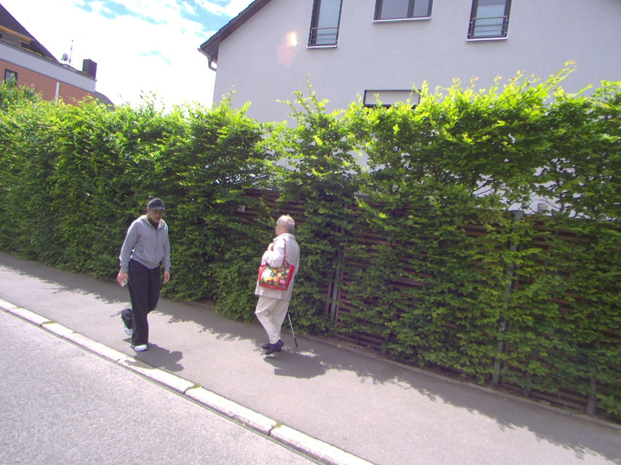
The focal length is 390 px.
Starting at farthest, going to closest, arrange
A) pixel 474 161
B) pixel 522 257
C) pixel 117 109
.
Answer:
pixel 117 109 > pixel 474 161 > pixel 522 257

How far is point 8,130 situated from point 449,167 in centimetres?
994

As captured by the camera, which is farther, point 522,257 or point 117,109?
point 117,109

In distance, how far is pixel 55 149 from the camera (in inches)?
308

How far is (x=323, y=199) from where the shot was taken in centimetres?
521

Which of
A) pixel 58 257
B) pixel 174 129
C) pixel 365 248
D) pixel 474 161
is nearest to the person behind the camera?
pixel 474 161

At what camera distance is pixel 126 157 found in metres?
6.86

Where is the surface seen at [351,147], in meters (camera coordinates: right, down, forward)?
(0.55, -1.07, 5.09)

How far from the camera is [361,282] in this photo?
16.5 ft

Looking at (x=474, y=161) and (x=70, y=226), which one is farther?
(x=70, y=226)

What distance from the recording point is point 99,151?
24.0ft

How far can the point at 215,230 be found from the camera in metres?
6.21

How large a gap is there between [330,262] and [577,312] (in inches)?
111

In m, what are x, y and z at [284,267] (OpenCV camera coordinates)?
(-0.28, 0.37, 4.29)

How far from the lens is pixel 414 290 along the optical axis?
452 cm

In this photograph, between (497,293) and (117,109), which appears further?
(117,109)

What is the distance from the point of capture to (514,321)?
3.93 m

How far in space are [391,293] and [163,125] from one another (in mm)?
4992

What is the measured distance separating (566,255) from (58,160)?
873 cm

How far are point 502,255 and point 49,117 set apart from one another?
9.26 m

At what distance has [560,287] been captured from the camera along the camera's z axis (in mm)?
3625

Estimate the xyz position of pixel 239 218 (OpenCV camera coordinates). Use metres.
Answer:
(-1.05, -0.20, 5.82)

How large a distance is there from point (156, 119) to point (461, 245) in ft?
20.3
